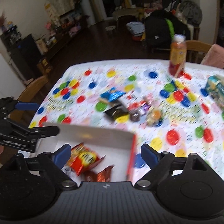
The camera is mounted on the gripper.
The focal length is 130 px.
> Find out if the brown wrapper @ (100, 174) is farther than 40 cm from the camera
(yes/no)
no
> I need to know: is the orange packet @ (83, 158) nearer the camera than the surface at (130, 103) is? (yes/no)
yes
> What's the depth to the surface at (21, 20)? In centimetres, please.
162.4 cm
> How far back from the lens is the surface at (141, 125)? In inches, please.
15.8 in
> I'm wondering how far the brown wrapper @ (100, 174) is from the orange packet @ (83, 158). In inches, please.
2.4 in
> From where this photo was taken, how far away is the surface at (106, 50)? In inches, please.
88.7 in
